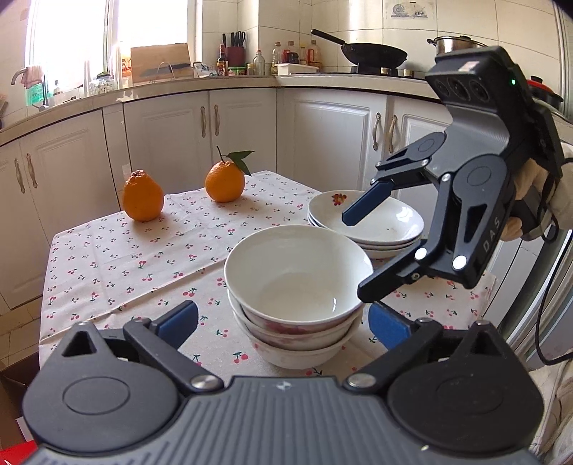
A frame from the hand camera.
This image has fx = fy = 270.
1. What's the range from the camera to the cherry-print tablecloth located at x=125, y=258?
about 357 mm
2. Okay, pixel x=135, y=138 versus pixel x=322, y=204: which one's closer to the camera?
pixel x=322, y=204
3. I'm wondering how far pixel x=434, y=248 is from the cherry-print tablecloth located at x=125, y=258.
about 397 mm
4. From the camera, how far is pixel x=438, y=245?
about 128 mm
5. Any idea how far pixel x=322, y=204 is from pixel x=135, y=138?
about 890 mm
